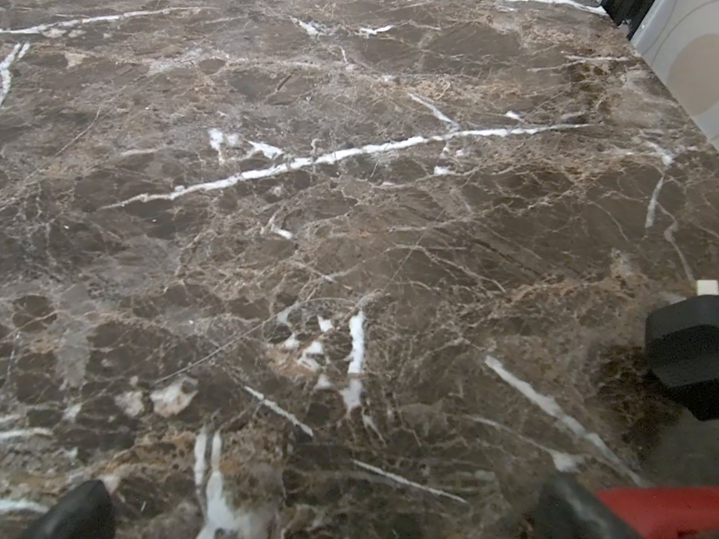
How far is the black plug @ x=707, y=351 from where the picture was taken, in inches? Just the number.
6.6

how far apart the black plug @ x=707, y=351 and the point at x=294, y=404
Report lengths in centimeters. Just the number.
15.0

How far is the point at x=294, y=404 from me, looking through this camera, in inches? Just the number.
6.4

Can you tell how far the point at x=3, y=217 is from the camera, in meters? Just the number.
0.187

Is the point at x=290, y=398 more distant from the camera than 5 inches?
Yes.

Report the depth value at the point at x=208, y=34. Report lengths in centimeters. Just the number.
28.6

